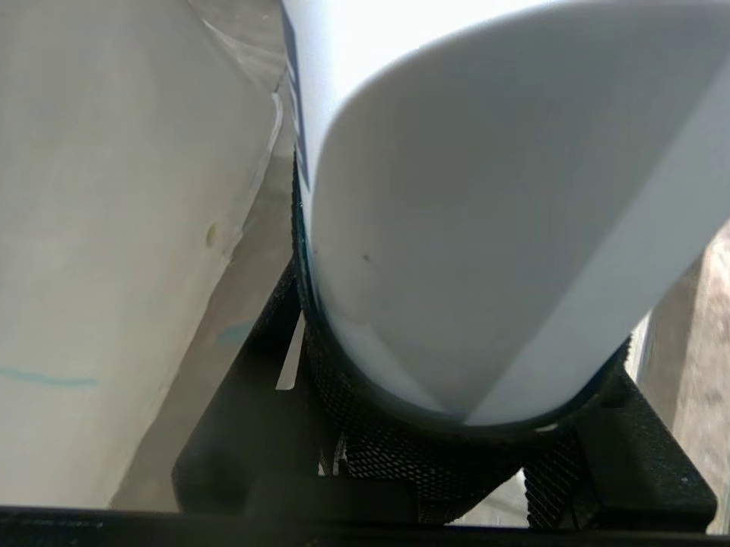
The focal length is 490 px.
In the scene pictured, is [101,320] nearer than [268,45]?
Yes

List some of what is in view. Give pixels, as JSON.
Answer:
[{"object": "white bottle", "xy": [492, 189]}]

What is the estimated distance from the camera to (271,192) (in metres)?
0.384

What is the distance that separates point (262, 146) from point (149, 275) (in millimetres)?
147

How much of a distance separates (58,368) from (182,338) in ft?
0.344

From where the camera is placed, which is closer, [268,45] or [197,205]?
[197,205]

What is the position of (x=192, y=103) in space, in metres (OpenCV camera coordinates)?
(-0.099, -0.098, 0.281)

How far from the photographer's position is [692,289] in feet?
1.038

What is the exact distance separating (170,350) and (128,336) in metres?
0.057

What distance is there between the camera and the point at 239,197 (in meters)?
0.357

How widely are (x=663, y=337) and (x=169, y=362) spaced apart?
1.106ft

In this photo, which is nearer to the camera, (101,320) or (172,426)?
(101,320)

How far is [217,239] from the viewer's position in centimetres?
34.1

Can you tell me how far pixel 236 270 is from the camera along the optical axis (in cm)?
36.4

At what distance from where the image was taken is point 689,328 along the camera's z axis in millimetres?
304

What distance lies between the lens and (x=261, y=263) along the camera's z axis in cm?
36.5

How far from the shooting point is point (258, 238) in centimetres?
37.2

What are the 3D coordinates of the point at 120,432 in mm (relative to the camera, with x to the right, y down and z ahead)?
(-152, 99, 303)
